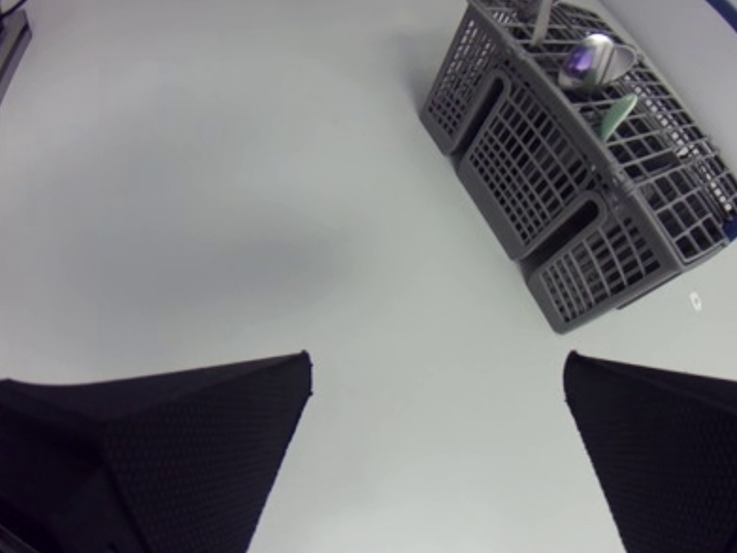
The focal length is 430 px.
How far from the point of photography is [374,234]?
0.28m

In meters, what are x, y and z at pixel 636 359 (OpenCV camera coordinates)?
(0.204, 0.068, 0.281)

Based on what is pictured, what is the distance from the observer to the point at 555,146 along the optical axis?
0.22m

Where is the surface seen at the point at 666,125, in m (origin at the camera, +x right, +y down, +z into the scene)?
(0.199, -0.103, 0.226)

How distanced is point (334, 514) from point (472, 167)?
24.5 cm

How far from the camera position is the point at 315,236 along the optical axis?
272mm

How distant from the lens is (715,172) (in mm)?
222

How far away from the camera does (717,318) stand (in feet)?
1.05

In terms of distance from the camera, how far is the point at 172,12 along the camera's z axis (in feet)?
1.12

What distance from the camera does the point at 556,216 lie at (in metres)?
0.24

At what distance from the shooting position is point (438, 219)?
297 mm

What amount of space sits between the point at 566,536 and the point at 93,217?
369mm

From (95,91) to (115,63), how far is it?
38mm

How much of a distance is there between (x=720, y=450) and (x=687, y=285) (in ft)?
1.26

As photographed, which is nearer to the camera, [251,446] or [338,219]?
[251,446]

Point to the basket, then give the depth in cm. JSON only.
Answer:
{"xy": [590, 151], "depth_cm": 19.6}

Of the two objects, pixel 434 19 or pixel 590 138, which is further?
pixel 434 19

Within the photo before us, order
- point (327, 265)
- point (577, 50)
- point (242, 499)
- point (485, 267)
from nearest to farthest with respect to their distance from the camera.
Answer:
point (242, 499), point (577, 50), point (327, 265), point (485, 267)
